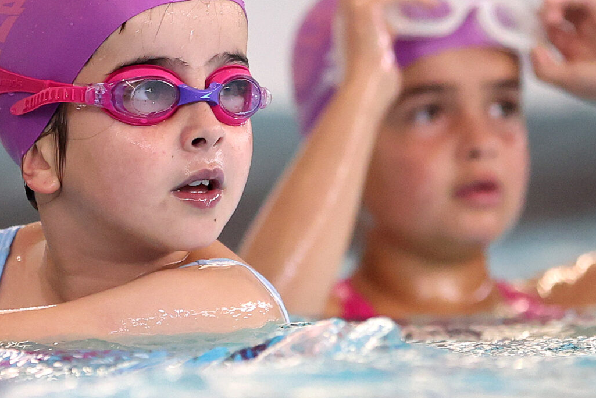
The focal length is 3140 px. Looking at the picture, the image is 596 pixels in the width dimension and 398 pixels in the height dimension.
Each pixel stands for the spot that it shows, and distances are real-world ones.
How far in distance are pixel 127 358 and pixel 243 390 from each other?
85cm

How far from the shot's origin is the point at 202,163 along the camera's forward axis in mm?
4853

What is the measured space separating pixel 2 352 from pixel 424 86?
7.47 feet

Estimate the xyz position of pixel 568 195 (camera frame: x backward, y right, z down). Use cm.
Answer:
(-1516, 130, -2)

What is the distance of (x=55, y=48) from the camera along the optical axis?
5.02 m

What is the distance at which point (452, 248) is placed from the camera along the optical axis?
6.67m

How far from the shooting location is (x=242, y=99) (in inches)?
195

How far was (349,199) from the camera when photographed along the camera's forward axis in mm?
6005

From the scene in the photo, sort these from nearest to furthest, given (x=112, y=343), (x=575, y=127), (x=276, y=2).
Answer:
(x=112, y=343)
(x=276, y=2)
(x=575, y=127)

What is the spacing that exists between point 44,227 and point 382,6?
151 centimetres

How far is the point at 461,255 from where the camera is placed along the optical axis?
22.3 feet

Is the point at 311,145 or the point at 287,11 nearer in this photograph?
the point at 311,145

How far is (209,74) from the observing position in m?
4.92

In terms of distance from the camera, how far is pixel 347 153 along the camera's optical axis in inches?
238

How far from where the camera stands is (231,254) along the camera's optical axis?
17.9ft

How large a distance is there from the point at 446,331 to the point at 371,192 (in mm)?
1081

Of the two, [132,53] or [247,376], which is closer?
[247,376]

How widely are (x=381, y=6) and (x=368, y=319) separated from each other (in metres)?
0.99

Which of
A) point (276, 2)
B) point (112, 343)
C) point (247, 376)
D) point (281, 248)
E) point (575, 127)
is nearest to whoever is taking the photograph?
point (247, 376)

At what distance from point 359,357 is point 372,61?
86.3 inches

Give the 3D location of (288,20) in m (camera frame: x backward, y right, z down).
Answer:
(-9.91, -0.03, -0.56)

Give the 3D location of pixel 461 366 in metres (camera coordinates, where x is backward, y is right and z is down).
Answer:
(-3.95, 0.20, 0.21)

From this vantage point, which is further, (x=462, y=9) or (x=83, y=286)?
(x=462, y=9)
